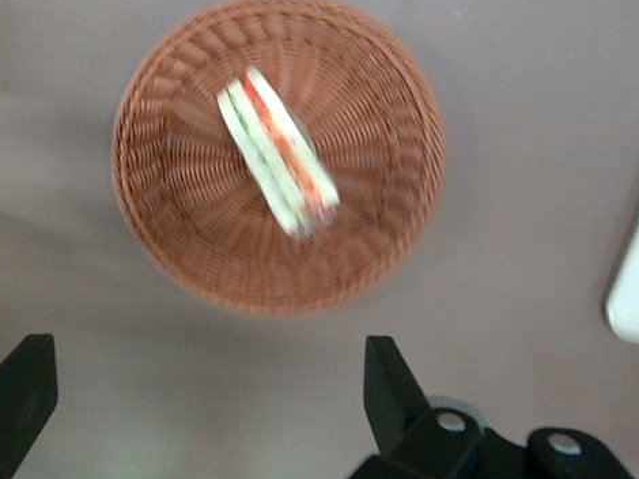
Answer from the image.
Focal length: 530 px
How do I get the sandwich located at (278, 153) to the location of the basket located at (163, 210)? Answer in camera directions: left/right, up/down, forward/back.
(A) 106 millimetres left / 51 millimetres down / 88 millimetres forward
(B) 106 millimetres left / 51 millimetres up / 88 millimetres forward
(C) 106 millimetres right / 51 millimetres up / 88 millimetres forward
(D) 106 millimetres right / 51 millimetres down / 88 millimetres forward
(A) 106 millimetres left / 51 millimetres down / 88 millimetres forward

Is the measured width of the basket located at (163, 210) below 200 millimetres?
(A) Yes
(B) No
(B) No

